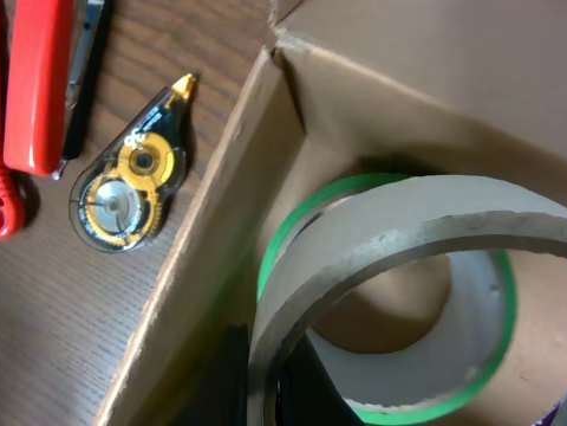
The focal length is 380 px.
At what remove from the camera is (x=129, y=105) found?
20.1 centimetres

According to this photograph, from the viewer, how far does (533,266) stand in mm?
178

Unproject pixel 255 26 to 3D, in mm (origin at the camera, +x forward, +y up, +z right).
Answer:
(193, 94, -14)

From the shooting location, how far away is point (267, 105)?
10.0 centimetres

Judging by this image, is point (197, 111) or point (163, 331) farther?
point (197, 111)

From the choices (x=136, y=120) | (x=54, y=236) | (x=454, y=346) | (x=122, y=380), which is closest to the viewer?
(x=122, y=380)

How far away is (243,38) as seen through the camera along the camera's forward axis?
0.636ft

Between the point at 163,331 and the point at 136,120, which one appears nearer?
the point at 163,331

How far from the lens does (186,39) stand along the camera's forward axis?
19.7cm

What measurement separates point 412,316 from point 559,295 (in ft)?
0.215

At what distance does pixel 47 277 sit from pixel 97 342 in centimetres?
4.6

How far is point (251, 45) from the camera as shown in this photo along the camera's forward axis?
19.4 cm

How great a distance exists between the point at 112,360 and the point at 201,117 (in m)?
0.139

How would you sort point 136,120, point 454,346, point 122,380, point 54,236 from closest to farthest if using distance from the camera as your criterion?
point 122,380 → point 454,346 → point 136,120 → point 54,236

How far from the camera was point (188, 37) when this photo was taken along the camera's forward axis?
7.77 inches

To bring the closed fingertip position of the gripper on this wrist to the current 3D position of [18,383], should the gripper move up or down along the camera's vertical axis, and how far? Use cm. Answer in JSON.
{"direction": "down", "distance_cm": 6.3}

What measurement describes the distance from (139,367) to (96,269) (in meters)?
0.123

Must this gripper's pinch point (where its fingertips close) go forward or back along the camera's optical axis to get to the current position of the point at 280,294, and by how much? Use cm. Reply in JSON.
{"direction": "back", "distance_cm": 1.8}

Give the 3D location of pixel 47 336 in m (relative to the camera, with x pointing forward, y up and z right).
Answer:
(0.209, -0.069, -0.132)

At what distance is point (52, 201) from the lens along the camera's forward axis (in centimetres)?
20.7

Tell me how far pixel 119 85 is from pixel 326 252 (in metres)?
0.178

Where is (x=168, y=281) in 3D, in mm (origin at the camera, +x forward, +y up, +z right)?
(94, -17, -29)

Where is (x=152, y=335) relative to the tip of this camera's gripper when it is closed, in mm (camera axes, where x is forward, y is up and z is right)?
(4, 3, -31)

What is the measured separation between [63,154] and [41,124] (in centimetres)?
2.8

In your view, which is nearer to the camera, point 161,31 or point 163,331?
point 163,331

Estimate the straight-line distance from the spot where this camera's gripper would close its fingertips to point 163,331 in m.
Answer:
0.031

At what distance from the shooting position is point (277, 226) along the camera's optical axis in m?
0.190
